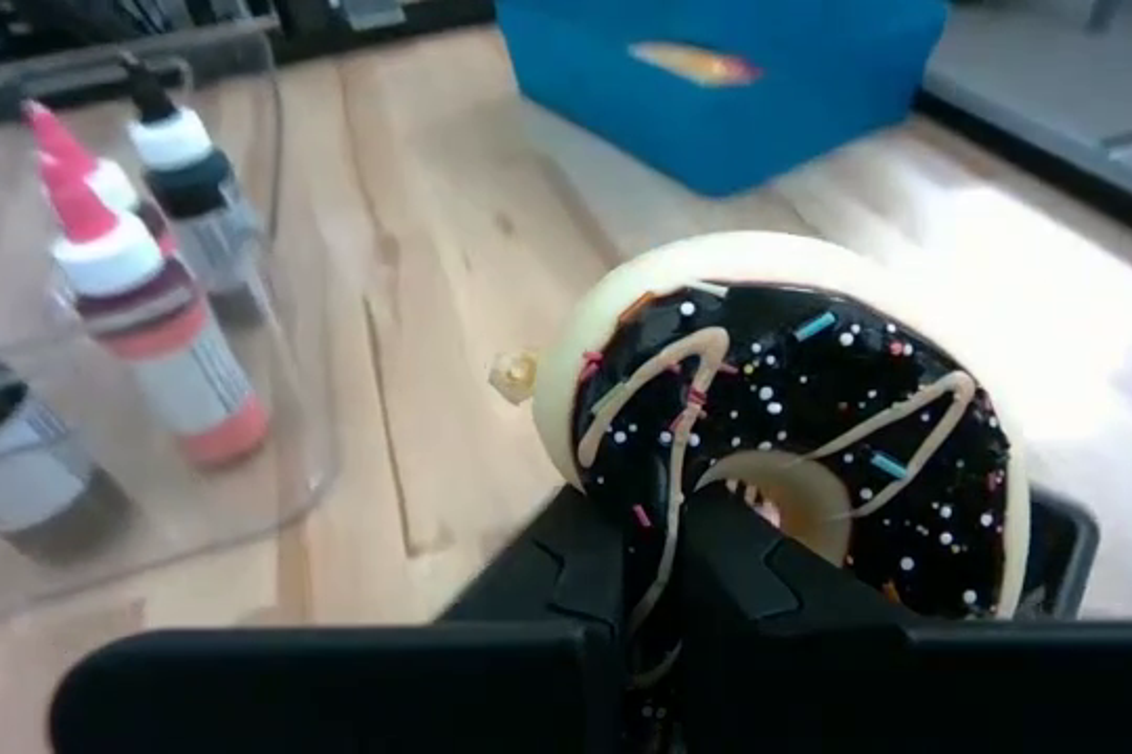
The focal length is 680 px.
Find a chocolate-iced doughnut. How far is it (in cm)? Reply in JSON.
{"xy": [747, 365], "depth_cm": 7.8}
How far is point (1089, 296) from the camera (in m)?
0.296
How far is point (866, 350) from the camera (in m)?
0.078
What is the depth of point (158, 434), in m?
0.286
